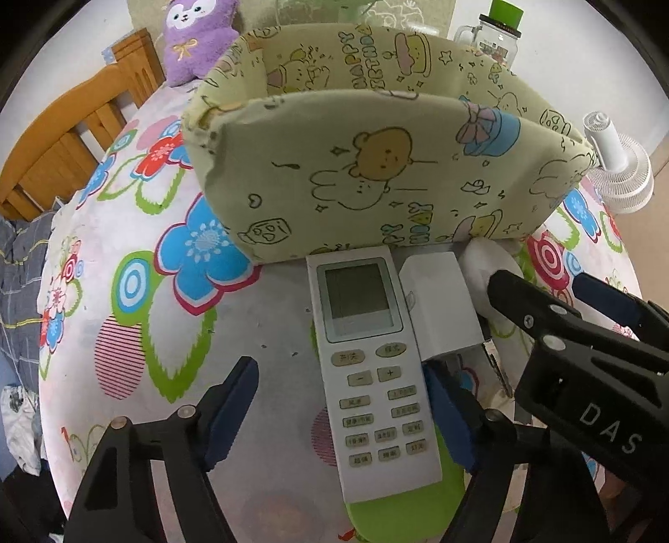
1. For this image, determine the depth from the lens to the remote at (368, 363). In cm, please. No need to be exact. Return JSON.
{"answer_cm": 11}
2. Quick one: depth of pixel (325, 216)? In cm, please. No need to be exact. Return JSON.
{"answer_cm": 10}
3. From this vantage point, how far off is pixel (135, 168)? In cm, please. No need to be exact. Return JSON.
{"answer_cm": 18}
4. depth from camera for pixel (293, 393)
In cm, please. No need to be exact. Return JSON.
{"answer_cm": 12}
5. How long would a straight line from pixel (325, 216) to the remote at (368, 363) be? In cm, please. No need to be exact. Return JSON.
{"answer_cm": 6}
